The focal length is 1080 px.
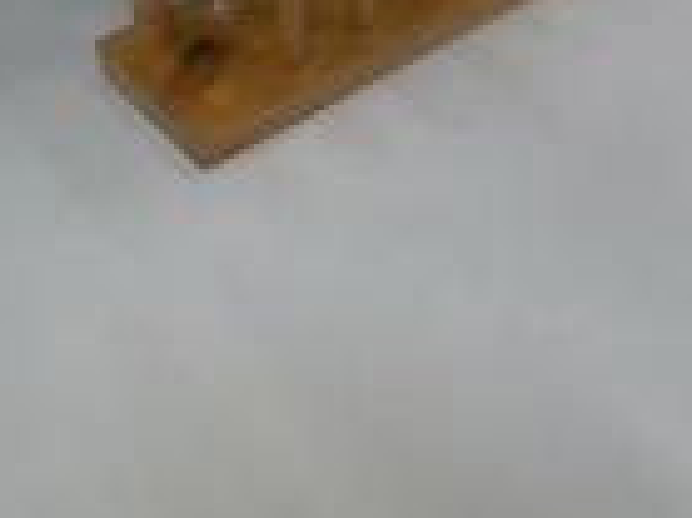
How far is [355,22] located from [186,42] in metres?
0.058

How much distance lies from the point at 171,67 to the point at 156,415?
0.425 feet

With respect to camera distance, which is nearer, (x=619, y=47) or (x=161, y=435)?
(x=161, y=435)

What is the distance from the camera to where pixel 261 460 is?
0.274 m

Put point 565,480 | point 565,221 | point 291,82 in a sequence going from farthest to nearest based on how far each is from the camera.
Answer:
1. point 291,82
2. point 565,221
3. point 565,480

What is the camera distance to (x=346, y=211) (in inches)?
13.06

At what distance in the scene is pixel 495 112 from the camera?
361mm

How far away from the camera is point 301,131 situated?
1.170ft

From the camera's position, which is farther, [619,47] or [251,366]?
[619,47]

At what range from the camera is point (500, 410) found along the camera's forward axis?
0.930 feet

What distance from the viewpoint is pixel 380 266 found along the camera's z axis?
1.040 ft

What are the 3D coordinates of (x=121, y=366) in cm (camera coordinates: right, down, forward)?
(-6.1, 2.9, 29.4)

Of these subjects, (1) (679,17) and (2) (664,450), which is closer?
(2) (664,450)

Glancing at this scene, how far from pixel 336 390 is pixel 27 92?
166 mm

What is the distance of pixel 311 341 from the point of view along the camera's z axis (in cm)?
29.9

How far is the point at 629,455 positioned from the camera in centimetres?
27.4

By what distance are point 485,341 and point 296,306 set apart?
5.3cm

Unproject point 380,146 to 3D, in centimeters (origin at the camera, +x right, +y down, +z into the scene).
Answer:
(1.1, -3.7, 35.1)

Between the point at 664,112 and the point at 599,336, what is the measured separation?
100mm

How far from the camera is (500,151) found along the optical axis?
34.9cm

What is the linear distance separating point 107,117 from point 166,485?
0.145 meters

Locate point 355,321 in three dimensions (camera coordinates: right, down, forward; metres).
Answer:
(0.003, 0.017, 0.303)

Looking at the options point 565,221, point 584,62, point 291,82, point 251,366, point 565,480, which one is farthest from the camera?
point 584,62
